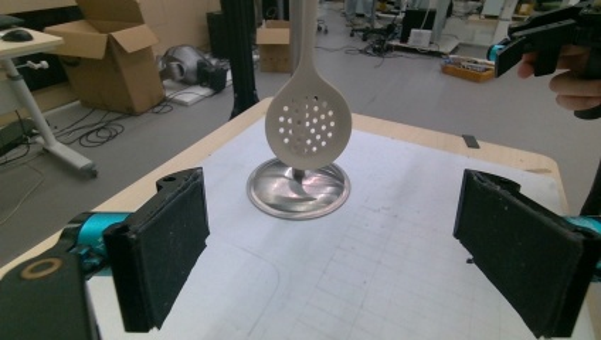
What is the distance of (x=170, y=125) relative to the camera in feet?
6.34

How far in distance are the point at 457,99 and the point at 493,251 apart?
2.47 meters

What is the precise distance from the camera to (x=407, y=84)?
2478mm

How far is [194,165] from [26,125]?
79.58 inches

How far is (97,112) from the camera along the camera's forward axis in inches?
82.32

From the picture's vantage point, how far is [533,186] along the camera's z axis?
444mm

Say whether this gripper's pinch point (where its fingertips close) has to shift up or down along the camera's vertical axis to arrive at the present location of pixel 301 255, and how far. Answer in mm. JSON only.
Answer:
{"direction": "down", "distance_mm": 89}

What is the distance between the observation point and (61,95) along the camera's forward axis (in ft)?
7.06

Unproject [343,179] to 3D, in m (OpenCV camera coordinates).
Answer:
(0.063, 0.014, 0.452)

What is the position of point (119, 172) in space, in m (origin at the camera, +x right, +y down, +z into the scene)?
(-0.906, 0.011, 1.532)

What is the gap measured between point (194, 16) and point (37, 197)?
7.339 feet

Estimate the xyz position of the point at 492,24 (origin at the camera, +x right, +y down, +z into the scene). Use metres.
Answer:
(2.136, -1.617, 3.396)

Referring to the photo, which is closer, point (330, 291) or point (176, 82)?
point (330, 291)

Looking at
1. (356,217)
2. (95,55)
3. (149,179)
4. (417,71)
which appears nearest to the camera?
(356,217)

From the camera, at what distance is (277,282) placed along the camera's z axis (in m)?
0.32

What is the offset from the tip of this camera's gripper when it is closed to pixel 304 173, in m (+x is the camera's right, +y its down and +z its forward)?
(-0.005, -0.002, 0.346)

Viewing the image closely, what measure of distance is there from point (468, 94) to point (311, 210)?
237.2cm

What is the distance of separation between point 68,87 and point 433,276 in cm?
267.0

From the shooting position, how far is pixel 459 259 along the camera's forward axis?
0.34 meters

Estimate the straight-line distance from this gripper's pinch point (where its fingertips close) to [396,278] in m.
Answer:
0.25

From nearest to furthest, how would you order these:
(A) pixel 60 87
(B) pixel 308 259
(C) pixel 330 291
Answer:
(C) pixel 330 291, (B) pixel 308 259, (A) pixel 60 87

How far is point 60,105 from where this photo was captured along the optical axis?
2154 mm

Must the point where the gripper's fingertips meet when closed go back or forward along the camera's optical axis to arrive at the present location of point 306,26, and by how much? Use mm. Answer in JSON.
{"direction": "forward", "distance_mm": 197}

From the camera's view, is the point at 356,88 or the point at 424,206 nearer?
the point at 424,206

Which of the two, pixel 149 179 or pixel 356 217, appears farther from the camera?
pixel 149 179

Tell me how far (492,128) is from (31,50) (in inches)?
91.07

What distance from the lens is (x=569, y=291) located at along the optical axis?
0.06 m
